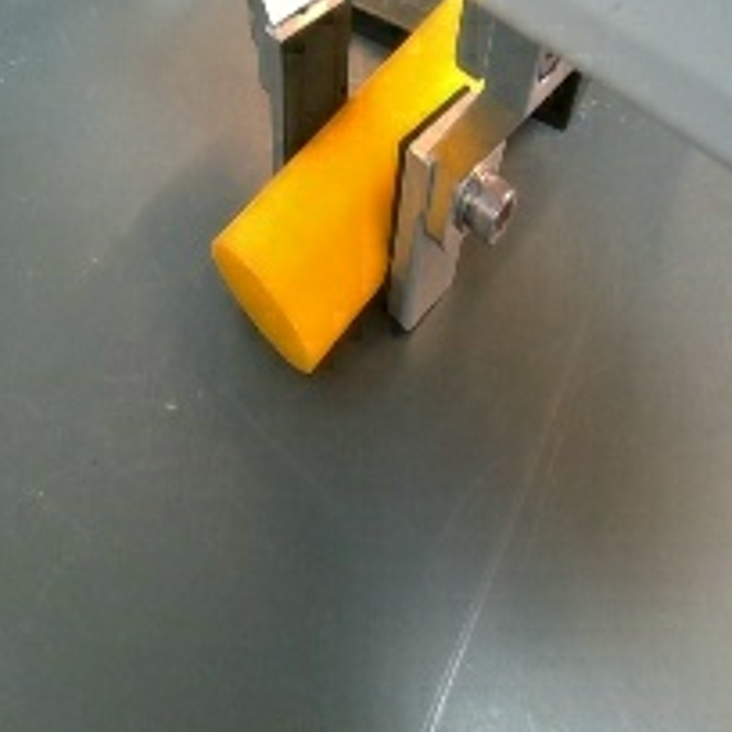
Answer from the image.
> Say how far the surface at (x=80, y=55) is from the surface at (x=66, y=55). [centimetres]
That's roughly 0.5 cm.
> what is distance of the surface at (x=16, y=231) to the camera
[centimetres]
Depth: 15.2 cm.
> Could you work out the distance between the surface at (x=360, y=109) and the surface at (x=618, y=672)? [centimetres]
10.5 cm or so.
> how far away is the surface at (x=66, y=55) from the camera in this shot
[centimetres]
Depth: 18.5 cm.
> Camera distance of the surface at (x=618, y=672)? [centimetres]
Approximately 11.2 cm.
> How far apart are the surface at (x=16, y=267) and the surface at (x=16, y=231) in real space, point to point? [centimetres]
The distance is about 1.1 cm.
> How far away does the surface at (x=80, y=55) sit from the point where this was shot? [centimetres]
It's about 18.5 cm away.
> depth from camera for the surface at (x=16, y=267)
[centimetres]
The surface at (x=16, y=267) sits about 14.7 cm away.
